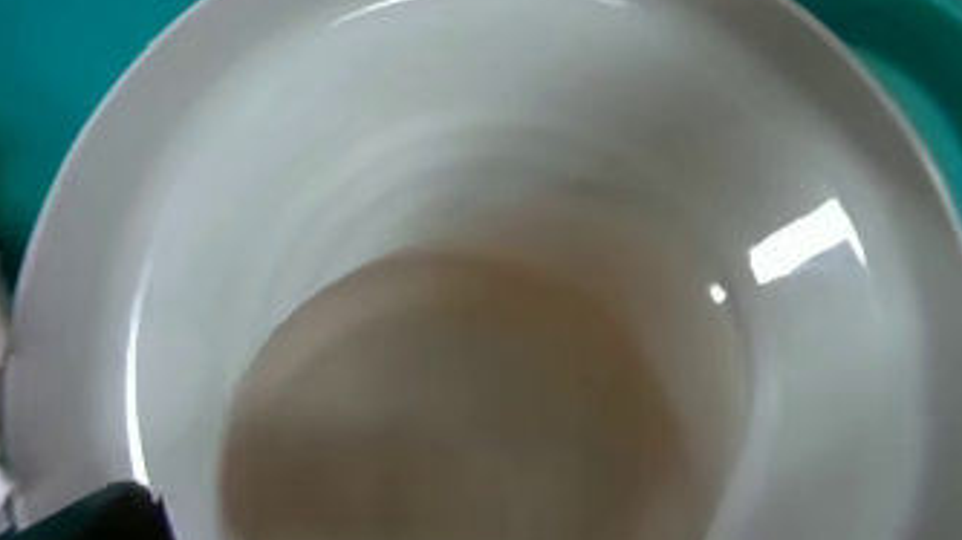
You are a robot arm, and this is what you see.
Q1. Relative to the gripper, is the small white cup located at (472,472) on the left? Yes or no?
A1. yes

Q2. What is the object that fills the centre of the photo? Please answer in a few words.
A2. A round white cup or bowl

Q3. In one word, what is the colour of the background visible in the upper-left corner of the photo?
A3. Teal

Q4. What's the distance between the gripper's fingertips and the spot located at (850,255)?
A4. approximately 9.8 cm

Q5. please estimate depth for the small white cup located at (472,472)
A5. approximately 18.9 cm

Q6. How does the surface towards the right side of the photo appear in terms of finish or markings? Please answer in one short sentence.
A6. It is smooth and glossy, with bright white reflections of light.

